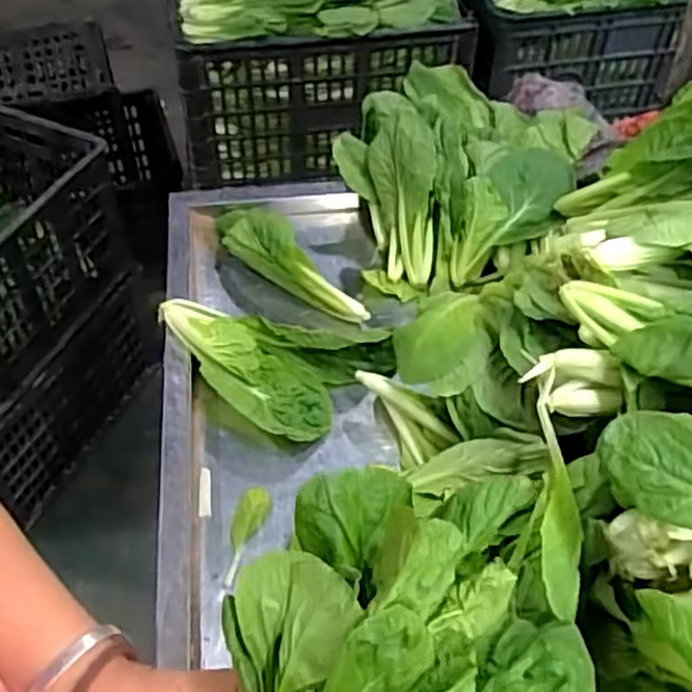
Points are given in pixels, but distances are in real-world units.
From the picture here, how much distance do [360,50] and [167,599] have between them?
37.31 inches

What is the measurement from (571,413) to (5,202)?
1.29 m

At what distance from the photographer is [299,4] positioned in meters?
1.14

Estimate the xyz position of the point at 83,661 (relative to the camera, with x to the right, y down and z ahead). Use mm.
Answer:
(-118, 142, 337)

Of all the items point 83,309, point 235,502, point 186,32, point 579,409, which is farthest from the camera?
point 83,309

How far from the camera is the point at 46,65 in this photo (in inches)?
60.72

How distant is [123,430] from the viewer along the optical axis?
59.79 inches

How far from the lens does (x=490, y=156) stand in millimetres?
614

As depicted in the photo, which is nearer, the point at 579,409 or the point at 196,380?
the point at 579,409

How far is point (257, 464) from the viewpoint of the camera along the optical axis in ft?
1.73

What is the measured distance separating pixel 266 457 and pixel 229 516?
0.05 m

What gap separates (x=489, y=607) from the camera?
33.7 cm

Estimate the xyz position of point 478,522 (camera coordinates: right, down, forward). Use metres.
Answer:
(0.054, 0.072, 0.312)

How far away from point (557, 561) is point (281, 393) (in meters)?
0.25

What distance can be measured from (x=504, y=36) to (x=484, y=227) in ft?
2.39

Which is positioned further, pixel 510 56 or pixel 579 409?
pixel 510 56

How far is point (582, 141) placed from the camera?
2.044 ft

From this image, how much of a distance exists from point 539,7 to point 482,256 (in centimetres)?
77.6

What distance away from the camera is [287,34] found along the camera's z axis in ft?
3.73

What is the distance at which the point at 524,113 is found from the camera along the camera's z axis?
26.63 inches

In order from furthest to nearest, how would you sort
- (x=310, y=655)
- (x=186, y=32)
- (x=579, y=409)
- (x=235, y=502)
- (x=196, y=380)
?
(x=186, y=32)
(x=196, y=380)
(x=235, y=502)
(x=579, y=409)
(x=310, y=655)

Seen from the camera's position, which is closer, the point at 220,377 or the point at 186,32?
the point at 220,377

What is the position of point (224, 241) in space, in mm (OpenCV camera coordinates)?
(-105, -90, 645)
